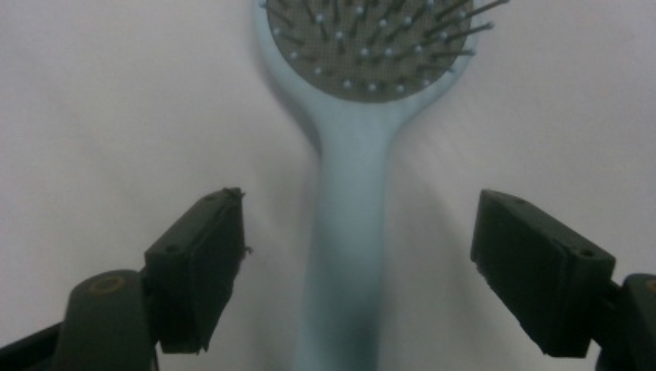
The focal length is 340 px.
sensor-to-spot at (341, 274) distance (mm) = 91
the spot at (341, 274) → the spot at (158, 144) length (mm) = 85
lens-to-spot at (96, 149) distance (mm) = 125
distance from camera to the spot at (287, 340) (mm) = 131
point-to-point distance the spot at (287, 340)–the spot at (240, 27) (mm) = 120
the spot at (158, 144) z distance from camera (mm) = 125
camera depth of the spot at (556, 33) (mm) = 122
